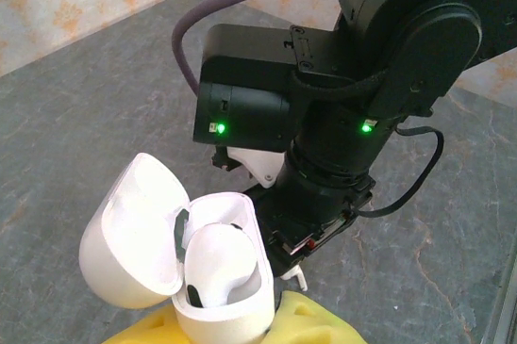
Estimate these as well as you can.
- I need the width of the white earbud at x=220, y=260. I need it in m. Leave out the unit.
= 0.015
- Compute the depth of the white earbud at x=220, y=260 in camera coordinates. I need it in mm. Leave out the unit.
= 74
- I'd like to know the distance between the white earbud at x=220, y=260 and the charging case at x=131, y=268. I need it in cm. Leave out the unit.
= 1.8
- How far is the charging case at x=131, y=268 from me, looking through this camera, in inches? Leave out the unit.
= 2.6
